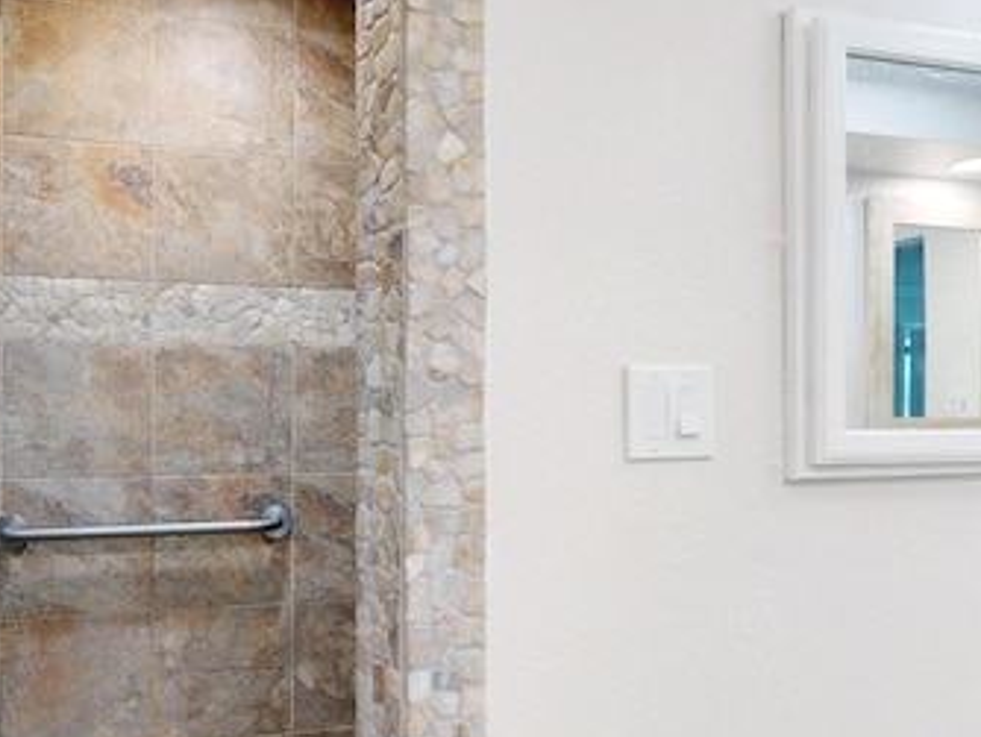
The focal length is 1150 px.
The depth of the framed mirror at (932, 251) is 153 cm.
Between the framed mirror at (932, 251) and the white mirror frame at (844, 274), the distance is 15 cm.
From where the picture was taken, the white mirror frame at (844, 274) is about 148 cm away.
